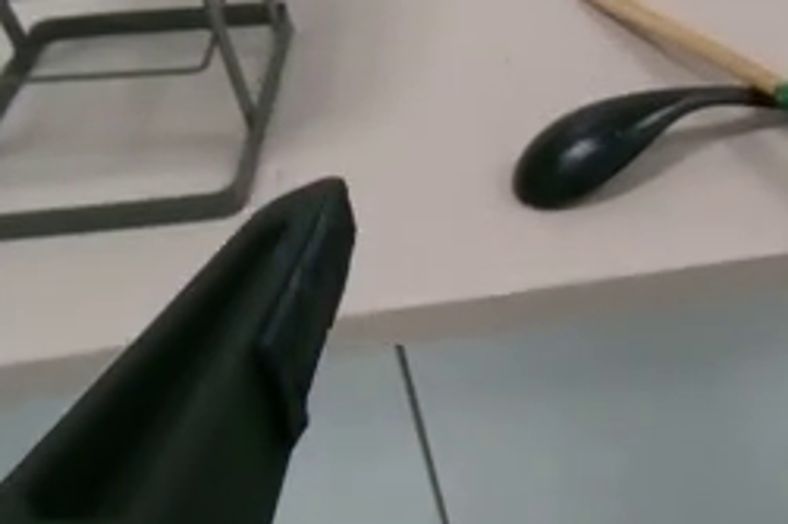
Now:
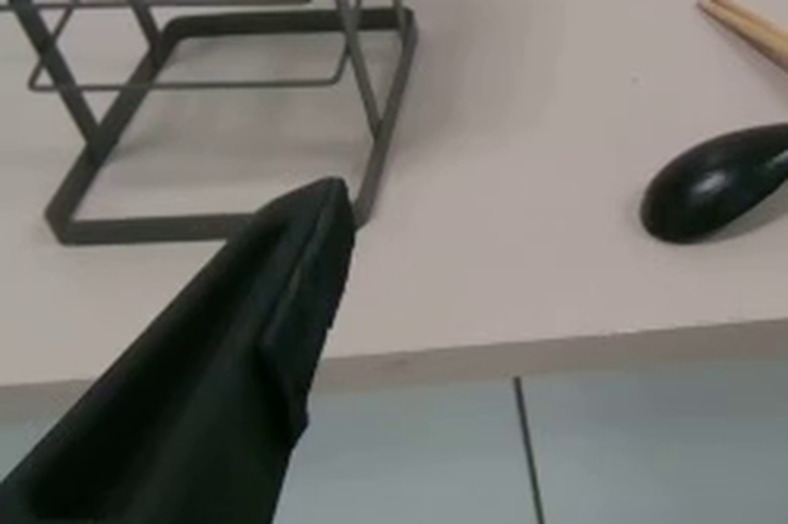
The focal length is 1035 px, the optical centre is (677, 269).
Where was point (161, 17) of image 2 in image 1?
[25, 17]
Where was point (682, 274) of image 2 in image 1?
[554, 237]
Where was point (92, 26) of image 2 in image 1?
out of view
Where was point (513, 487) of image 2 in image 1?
[406, 459]
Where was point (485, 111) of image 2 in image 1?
[359, 95]
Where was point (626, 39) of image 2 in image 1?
[497, 21]
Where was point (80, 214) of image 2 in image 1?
out of view
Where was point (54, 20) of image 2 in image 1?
out of view
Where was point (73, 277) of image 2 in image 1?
out of view
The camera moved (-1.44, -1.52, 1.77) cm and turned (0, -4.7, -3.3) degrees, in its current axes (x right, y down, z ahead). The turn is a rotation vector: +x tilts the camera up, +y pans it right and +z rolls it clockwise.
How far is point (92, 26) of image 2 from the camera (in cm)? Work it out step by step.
Match in image 1: out of view, so can't triangulate
Estimated depth ≈ 50.2 cm
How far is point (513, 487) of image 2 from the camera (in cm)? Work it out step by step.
Match in image 1: (406, 459)
Lens distortion: small
Corrected for the turn = (406, 459) rotated by (0, 4.7, 3.3) degrees = (485, 442)
Disparity in y = 442 − 487 = -45 px
Pixels from centre = 442 − 269 = 173 px
Depth = (focal length × move down − pixels from centre × move ahead) / disparity = (1035 × (-1.52) − 173 × 1.77) / (-45) = (-1573.2 − 306.21) / (-45) = -1879.41 / (-45) = 41.8 cm
